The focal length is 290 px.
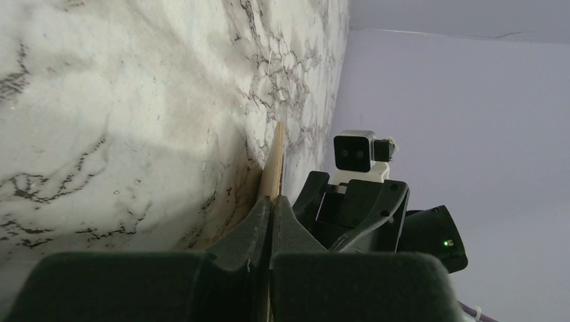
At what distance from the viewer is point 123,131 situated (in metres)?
0.085

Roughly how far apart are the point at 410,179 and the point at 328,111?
0.293 m

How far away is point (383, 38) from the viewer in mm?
822

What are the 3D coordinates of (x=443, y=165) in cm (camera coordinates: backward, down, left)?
(-73.1, 0.3, -39.4)

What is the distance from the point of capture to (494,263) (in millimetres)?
673

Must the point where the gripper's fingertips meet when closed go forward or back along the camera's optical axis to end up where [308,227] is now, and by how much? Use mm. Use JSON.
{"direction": "forward", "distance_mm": 128}

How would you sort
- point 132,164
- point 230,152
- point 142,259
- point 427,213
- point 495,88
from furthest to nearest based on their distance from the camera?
point 495,88, point 427,213, point 230,152, point 132,164, point 142,259

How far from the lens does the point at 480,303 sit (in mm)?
664

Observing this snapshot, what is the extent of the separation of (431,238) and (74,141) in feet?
1.052

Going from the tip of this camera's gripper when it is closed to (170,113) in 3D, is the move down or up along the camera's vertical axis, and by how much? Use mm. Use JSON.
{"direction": "up", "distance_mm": 37}

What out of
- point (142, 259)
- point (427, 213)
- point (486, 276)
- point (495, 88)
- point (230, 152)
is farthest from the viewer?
point (495, 88)

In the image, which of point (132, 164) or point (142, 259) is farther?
point (132, 164)

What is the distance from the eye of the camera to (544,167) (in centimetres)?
68.4

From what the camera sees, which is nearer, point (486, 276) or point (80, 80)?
point (80, 80)

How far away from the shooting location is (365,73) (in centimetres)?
81.3

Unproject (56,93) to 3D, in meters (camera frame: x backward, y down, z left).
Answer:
(-0.064, -0.016, 0.052)

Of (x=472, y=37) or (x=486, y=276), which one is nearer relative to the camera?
(x=486, y=276)

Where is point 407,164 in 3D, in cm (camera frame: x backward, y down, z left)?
(-74.9, -0.1, -31.0)

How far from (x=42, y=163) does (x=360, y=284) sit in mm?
71

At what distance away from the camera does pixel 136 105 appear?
0.288 feet

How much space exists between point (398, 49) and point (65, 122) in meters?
0.881

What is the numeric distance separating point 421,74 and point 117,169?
0.847 metres

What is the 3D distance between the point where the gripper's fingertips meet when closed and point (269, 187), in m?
0.008

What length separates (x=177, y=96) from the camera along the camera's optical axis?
107mm

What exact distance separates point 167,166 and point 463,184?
2.542 ft

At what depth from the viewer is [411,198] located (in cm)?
73.2

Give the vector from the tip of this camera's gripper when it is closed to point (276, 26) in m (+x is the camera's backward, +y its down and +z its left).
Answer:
(-0.054, -0.116, 0.001)
